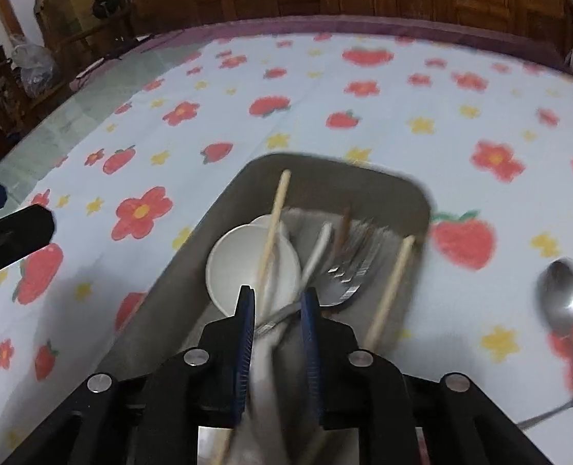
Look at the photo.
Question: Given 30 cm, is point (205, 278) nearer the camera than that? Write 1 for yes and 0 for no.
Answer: 1

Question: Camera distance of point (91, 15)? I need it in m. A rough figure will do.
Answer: I'd estimate 1.21 m.

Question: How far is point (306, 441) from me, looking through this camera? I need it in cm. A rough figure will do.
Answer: 14 cm.

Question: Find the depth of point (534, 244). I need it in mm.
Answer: 185 mm or so.

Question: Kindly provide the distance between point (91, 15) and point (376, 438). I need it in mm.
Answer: I'd say 2025 mm.

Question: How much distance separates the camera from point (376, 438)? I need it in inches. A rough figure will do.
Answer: Depth: 2 in.

